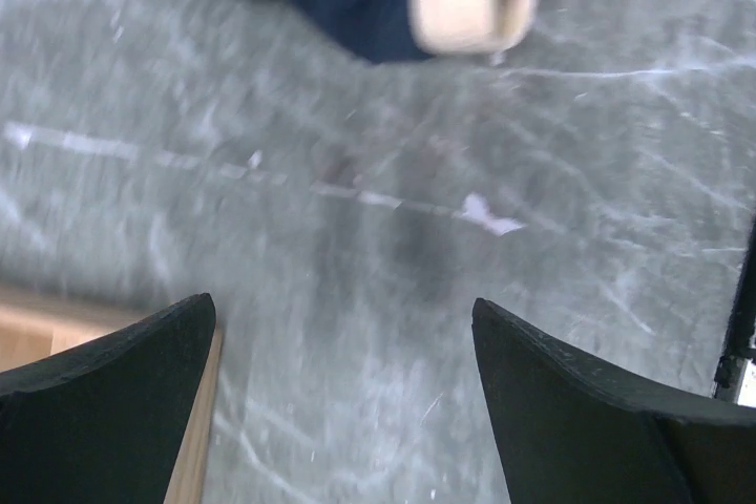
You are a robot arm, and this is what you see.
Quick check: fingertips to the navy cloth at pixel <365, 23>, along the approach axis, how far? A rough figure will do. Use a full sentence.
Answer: For the fingertips to be even with the navy cloth at pixel <365, 23>, the arm must advance 16 centimetres.
